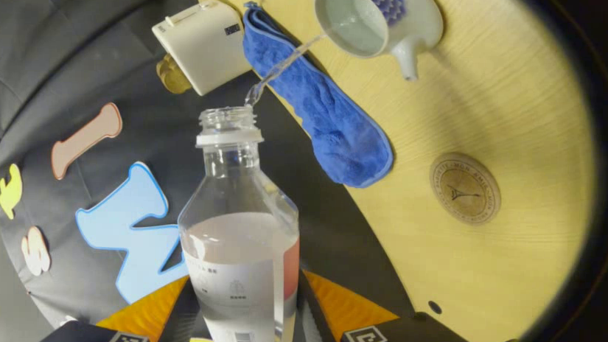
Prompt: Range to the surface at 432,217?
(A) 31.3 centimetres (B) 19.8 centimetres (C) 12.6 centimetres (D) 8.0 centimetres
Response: (A)

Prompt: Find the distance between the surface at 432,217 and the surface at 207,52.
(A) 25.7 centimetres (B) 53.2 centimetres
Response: (B)

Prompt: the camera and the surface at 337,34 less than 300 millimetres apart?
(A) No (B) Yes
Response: (B)

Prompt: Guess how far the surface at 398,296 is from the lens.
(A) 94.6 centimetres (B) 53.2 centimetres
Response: (B)

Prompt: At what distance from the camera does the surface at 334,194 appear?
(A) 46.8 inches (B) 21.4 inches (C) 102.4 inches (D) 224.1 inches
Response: (B)

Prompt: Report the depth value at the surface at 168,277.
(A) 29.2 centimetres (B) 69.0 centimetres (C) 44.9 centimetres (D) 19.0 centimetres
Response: (C)

